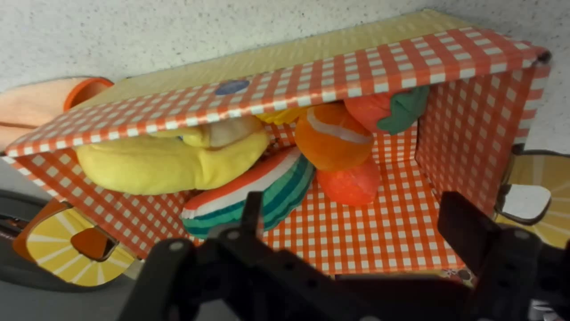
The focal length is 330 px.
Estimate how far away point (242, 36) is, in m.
0.23
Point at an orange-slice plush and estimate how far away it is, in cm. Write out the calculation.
Pixel: (335, 141)
Endpoints: (307, 111), (357, 165)
Size in the image = sqrt((357 - 307)^2 + (165 - 111)^2) = 74 px
Actual size: about 5.2 cm
Depth = focal length * actual size / size in the image = 330 * 5.2 / 74 = 23.2 cm
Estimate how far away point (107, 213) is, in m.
0.23
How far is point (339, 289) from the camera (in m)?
0.08
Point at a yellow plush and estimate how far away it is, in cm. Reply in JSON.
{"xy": [143, 165], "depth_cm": 19.7}
